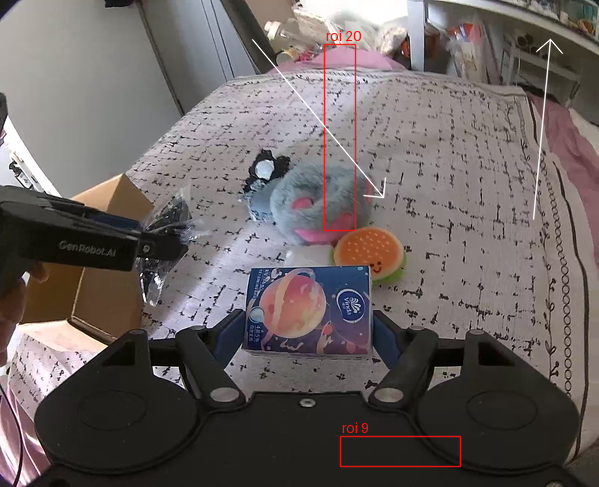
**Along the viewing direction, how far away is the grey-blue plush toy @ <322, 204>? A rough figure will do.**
Estimated at 23 centimetres.

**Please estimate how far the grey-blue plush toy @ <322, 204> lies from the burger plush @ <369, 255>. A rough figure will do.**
Straight line: 6 centimetres.

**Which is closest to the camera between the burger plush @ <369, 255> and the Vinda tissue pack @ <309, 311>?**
The Vinda tissue pack, by the look of it.

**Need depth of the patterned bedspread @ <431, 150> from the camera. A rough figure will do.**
Somewhere near 34 centimetres.

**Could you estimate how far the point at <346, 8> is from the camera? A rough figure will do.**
About 79 centimetres.

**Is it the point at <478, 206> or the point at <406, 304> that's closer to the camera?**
The nearer one is the point at <406, 304>.

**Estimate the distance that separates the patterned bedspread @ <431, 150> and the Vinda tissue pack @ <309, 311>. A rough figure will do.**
approx 31 centimetres

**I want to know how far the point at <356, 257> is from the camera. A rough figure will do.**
About 23 centimetres from the camera.

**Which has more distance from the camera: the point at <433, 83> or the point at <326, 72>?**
The point at <326, 72>.

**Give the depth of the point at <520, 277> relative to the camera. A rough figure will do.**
Maybe 22 centimetres.

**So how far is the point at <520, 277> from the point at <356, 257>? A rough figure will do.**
roughly 17 centimetres

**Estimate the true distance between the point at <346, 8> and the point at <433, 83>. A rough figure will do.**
Just about 69 centimetres.

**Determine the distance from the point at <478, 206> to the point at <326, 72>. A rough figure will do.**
Around 48 centimetres, point to point.

